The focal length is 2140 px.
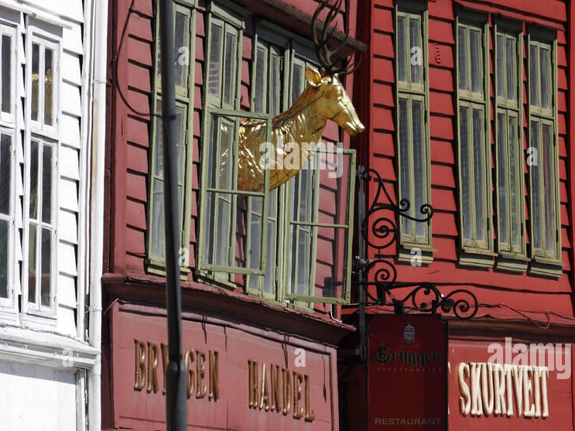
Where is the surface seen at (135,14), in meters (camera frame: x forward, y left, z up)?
(18.68, 1.33, 1.76)

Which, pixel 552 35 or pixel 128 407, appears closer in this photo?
pixel 128 407

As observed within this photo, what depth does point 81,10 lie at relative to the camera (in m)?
18.0

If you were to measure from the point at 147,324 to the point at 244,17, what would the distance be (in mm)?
3719

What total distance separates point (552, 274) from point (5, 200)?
10505 millimetres

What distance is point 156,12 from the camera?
18.9m

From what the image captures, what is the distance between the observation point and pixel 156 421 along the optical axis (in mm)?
18683

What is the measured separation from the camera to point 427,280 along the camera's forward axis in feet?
79.8

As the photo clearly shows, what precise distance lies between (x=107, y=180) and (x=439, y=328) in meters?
5.60

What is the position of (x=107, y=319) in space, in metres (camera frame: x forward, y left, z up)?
(18.10, 1.53, -0.88)

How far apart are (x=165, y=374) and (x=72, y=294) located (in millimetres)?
1050

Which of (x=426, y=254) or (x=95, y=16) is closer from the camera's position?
(x=95, y=16)

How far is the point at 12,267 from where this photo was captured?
16.9m

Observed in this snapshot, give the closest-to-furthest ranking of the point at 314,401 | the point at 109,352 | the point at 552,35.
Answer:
the point at 109,352
the point at 314,401
the point at 552,35

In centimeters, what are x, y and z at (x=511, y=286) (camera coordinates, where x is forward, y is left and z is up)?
(2538, -267, -85)

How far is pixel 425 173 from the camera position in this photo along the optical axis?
2419 cm

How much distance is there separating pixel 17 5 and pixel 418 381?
7263mm

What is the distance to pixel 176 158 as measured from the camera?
15.9 metres

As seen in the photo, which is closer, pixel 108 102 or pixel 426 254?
pixel 108 102

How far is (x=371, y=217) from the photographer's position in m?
23.7

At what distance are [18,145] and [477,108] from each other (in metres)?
9.11

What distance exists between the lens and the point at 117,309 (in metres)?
18.1

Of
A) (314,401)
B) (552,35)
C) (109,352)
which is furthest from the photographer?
(552,35)
